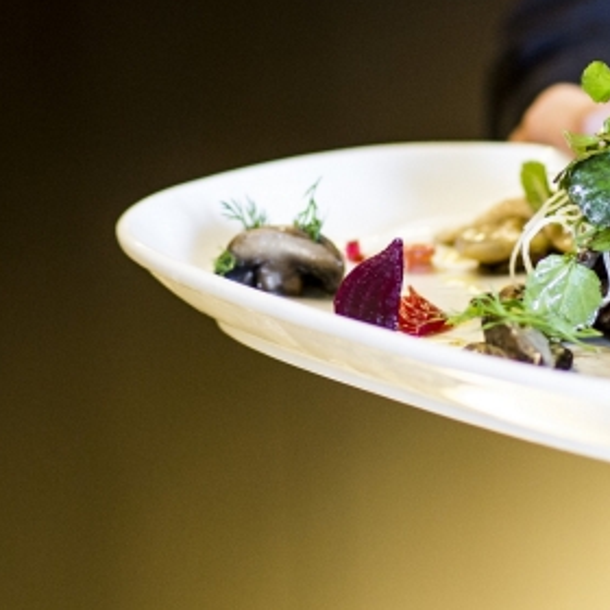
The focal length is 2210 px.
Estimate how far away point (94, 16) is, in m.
1.100
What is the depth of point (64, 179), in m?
1.083
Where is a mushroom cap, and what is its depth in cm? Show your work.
Pixel: (288, 260)
Edges: (229, 245), (343, 273)
Apparent span = sqrt((343 - 229)**2 + (273 - 245)**2) = 117 px
Physical span ~ 3.8 cm
Distance from the camera = focal length * physical span / apparent span = 2210 * 3.8 / 117 = 71.8 cm
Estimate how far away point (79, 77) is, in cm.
109.3
